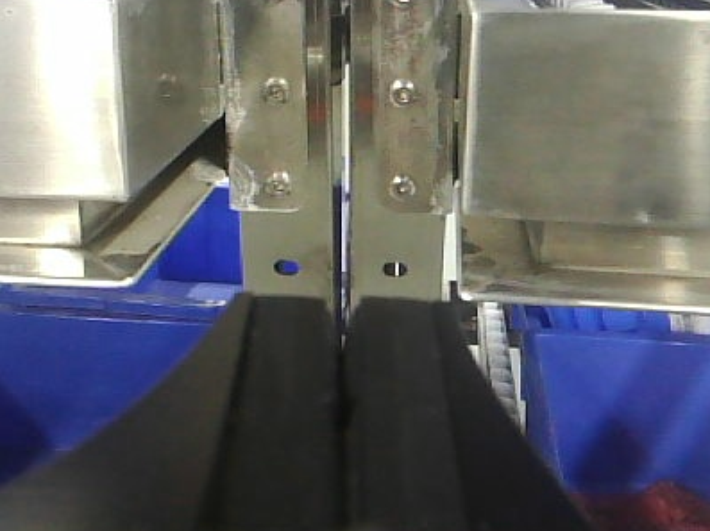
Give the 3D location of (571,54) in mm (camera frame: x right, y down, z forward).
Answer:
(65, -64, 268)

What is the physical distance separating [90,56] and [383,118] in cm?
14.0

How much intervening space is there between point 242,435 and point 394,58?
291 millimetres

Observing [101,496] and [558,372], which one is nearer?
[101,496]

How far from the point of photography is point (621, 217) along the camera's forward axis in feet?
0.92

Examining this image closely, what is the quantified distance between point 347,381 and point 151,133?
0.22 metres

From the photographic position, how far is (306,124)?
15.05 inches

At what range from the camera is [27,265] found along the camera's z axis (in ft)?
1.02

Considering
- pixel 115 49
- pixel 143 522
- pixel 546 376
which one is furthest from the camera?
pixel 546 376

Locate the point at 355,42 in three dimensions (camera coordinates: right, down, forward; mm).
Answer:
(0, -95, 370)

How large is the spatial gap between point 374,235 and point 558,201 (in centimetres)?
13.2

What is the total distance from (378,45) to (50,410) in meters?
0.67

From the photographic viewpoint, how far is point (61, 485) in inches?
2.81

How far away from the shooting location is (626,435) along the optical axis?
0.94m

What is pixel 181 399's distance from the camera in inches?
3.50

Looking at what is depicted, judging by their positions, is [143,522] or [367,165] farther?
[367,165]

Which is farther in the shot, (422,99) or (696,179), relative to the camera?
(422,99)

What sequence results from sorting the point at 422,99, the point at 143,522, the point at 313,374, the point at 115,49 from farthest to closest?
the point at 422,99 → the point at 115,49 → the point at 313,374 → the point at 143,522

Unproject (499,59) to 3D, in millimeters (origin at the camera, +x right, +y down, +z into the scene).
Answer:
(45, -65, 277)

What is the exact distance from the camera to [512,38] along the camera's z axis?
0.894ft

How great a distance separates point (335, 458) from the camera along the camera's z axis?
0.08 meters

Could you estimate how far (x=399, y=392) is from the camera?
9.3cm

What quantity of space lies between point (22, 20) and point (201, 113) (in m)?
0.10
